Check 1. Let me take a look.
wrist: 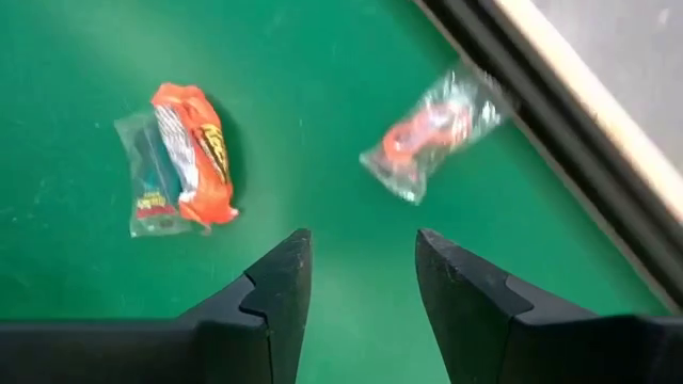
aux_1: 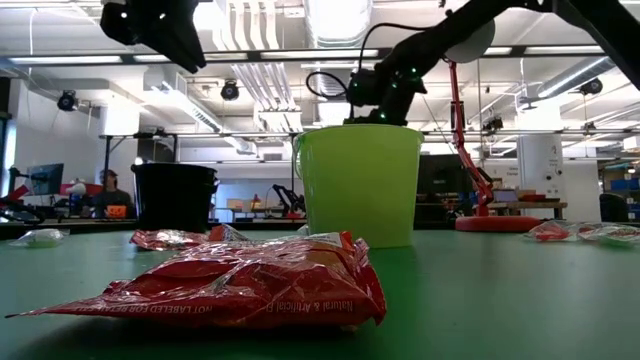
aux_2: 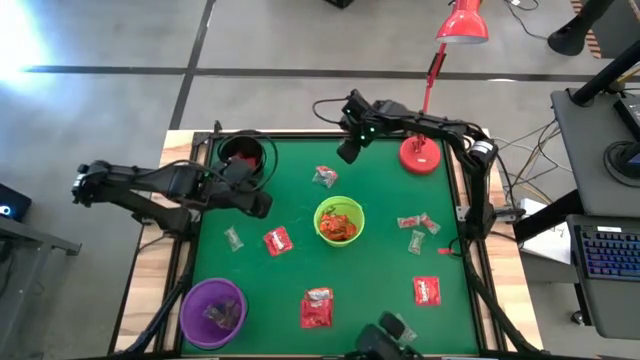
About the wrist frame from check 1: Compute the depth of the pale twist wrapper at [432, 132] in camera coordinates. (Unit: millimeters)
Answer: About 178 mm.
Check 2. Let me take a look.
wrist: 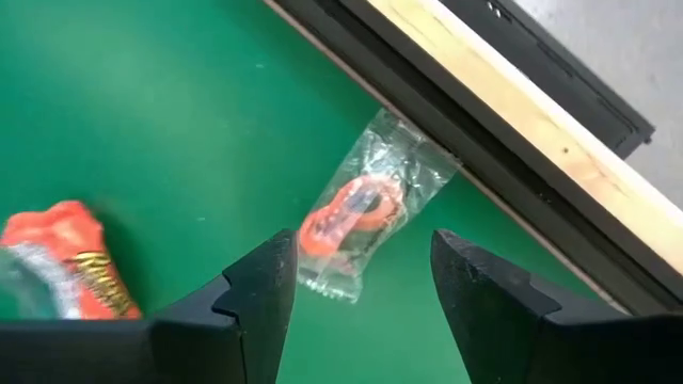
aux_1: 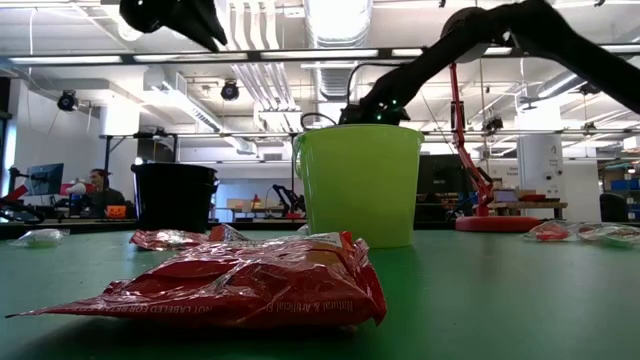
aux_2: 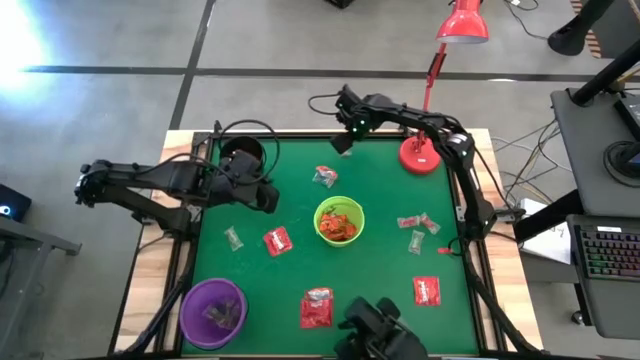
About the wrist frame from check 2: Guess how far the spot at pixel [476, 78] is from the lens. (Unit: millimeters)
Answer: About 129 mm.
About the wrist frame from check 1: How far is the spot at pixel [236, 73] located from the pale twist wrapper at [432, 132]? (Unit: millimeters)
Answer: About 114 mm.
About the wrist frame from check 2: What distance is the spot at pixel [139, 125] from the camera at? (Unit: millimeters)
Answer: About 156 mm.
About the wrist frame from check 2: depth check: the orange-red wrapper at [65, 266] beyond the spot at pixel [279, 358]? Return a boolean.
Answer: True
